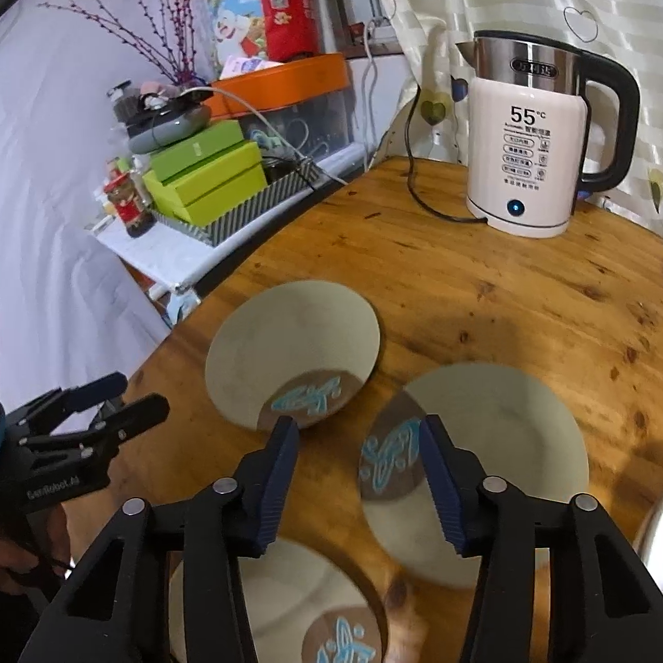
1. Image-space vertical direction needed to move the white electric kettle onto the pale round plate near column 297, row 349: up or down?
Down
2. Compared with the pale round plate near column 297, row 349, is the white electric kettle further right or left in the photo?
Right
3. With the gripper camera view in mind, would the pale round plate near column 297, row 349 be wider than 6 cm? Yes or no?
Yes
